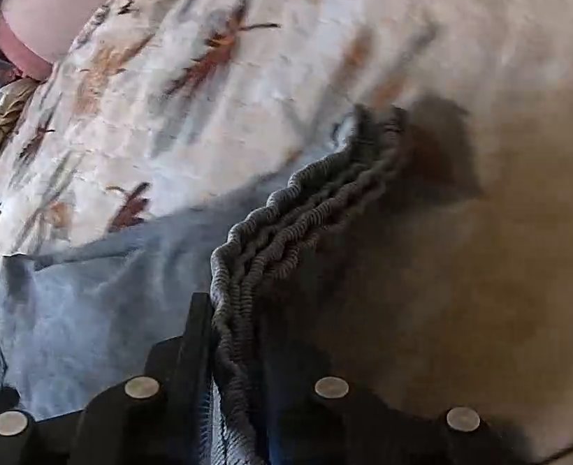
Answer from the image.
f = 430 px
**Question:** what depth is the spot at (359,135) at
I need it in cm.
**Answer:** Approximately 16.4cm.

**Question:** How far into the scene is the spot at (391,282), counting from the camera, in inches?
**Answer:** Approximately 6.8in.

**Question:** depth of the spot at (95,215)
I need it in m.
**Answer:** Approximately 0.360m.

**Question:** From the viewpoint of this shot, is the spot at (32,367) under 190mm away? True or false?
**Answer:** False.

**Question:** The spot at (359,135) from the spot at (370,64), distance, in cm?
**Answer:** Approximately 8.4cm.

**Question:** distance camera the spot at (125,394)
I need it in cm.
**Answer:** Approximately 7.8cm.

